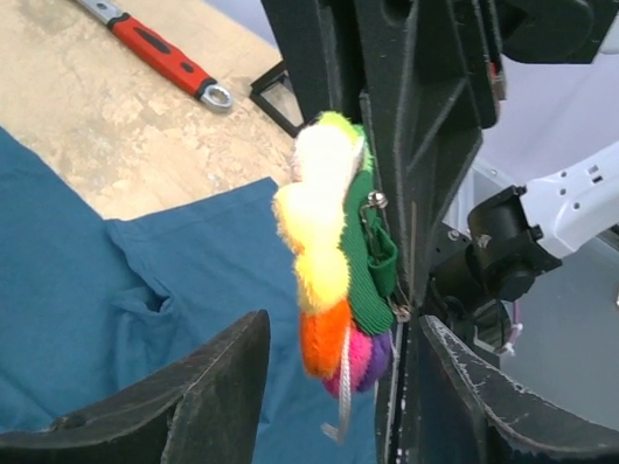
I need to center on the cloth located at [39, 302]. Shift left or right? The cloth located at [39, 302]? left.
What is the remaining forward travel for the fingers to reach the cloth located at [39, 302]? 11.1 cm along the approach axis.
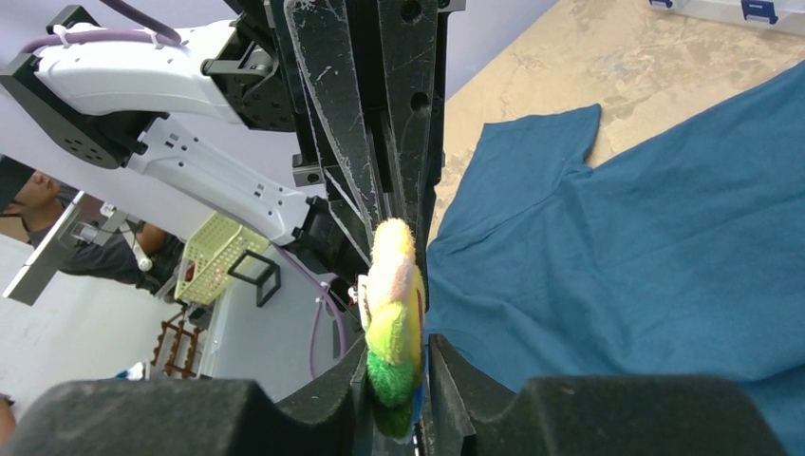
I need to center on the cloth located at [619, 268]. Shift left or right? The cloth located at [619, 268]? right.
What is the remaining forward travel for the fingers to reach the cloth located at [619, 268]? 16.1 cm along the approach axis.
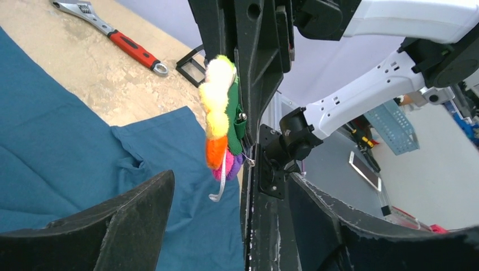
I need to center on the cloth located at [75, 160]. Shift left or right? The cloth located at [75, 160]? left.
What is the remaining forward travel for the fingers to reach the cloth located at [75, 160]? 12.1 cm along the approach axis.
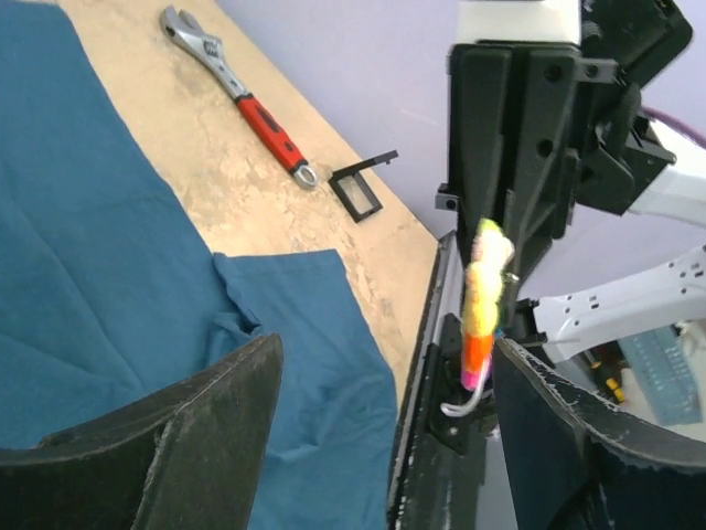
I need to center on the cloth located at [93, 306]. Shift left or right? The cloth located at [93, 306]? left.
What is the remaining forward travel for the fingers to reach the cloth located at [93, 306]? 12.6 cm along the approach axis.
